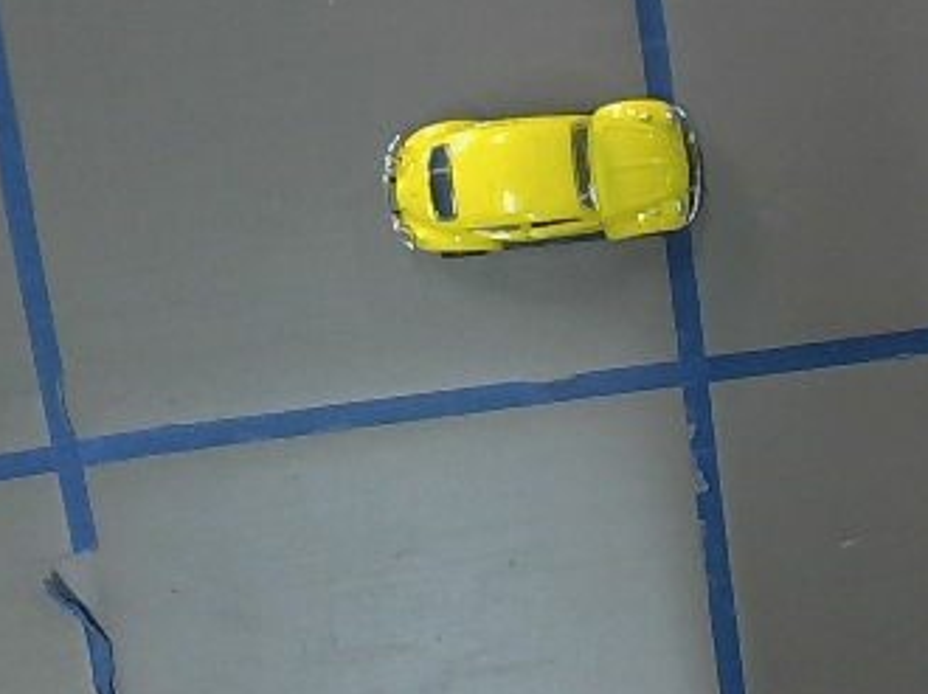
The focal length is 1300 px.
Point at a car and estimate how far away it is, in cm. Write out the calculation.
Location: (546, 178)
Edges: (391, 196), (698, 161)
Apparent size = √((698 - 391)² + (196 - 161)²) = 309 px
Physical size ≈ 11.2 cm
Distance from the camera = focal length · physical size / apparent size = 1300 · 11.2 / 309 = 47.1 cm
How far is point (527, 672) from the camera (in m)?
0.512
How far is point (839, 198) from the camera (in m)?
0.492
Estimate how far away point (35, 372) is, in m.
0.494
